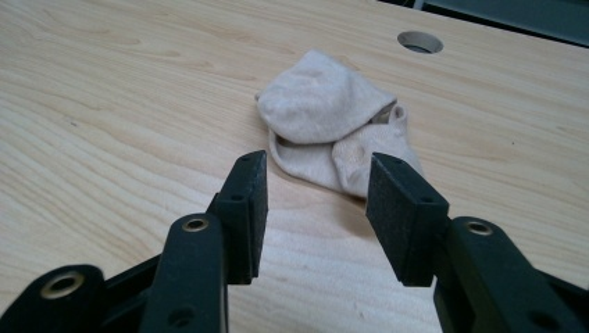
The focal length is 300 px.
1. Farther one, the sock at (x=334, y=125) or pixel (x=109, y=81)?
pixel (x=109, y=81)
2. How far off is pixel (x=129, y=45) from whoever took this picture in inches?
11.7
3. Looking at this photo, what's the depth of pixel (x=475, y=212) in inches?
7.5
4. How far from the sock at (x=334, y=125) is pixel (x=541, y=133) in inches?
7.0
5. the depth at pixel (x=541, y=133) in inches?
9.5
6. At what distance from the camera does pixel (x=493, y=290) appear in inches?
2.0
7. Say whether pixel (x=88, y=161) is located less than 4.4 inches from the camera that shot this.
no
8. Find the depth of pixel (x=445, y=185). (Unit: inches)
8.0
